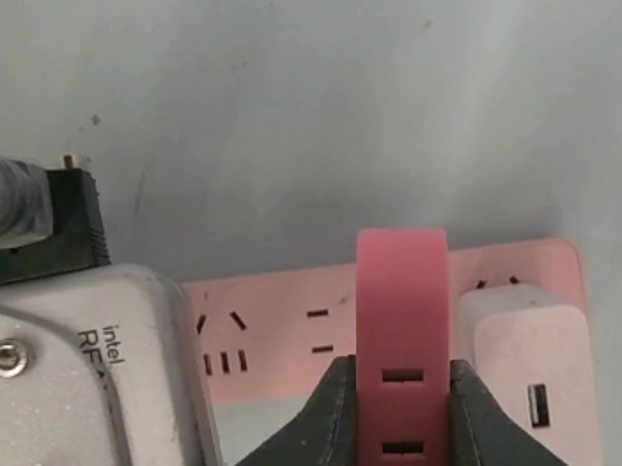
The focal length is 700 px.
From the lens, the spot at [307, 61] is about 27.4 cm away.
From the lens, the spot at [334, 195] is about 27.1 cm away.
The range from the camera to the spot at [605, 250] is 25.1 cm.
